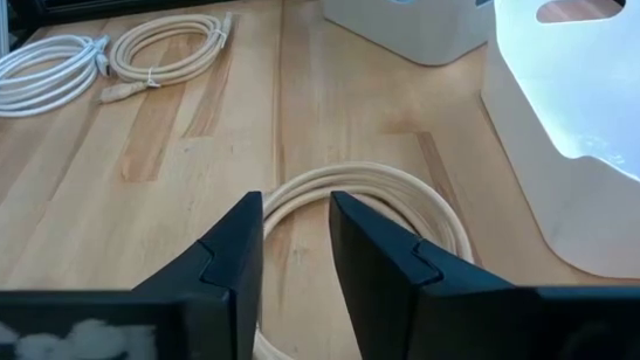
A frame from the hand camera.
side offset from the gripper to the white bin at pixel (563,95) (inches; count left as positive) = -9
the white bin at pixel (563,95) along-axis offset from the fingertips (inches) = 8
